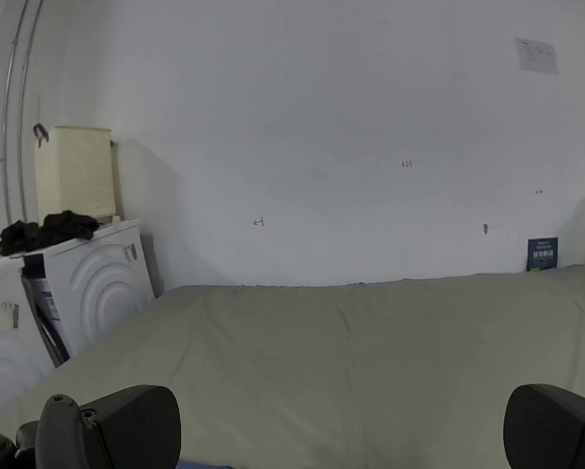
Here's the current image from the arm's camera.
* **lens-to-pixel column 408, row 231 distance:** 112.2 cm
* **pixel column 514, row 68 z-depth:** 85.3 cm
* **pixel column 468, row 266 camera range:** 108.1 cm
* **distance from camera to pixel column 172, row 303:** 110.4 cm
